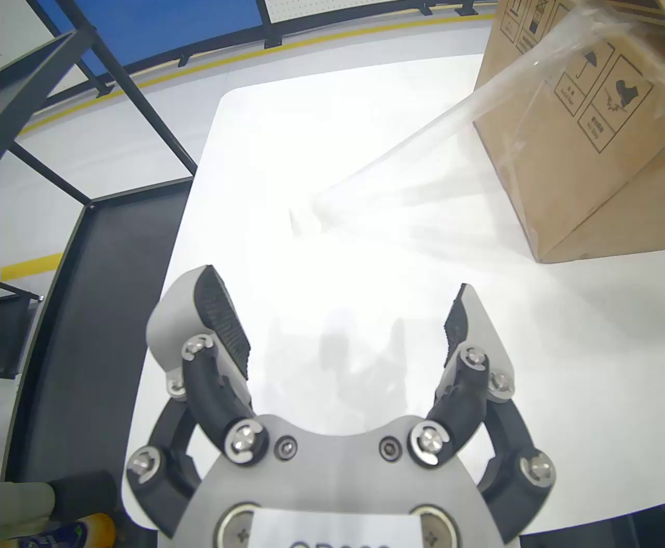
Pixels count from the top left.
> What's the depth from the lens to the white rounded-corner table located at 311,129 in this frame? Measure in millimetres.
356 mm
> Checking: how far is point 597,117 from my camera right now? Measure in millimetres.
133 mm
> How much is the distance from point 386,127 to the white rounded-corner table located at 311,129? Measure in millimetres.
106 mm
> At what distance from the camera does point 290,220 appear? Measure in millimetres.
286 mm
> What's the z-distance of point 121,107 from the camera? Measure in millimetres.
1563 mm
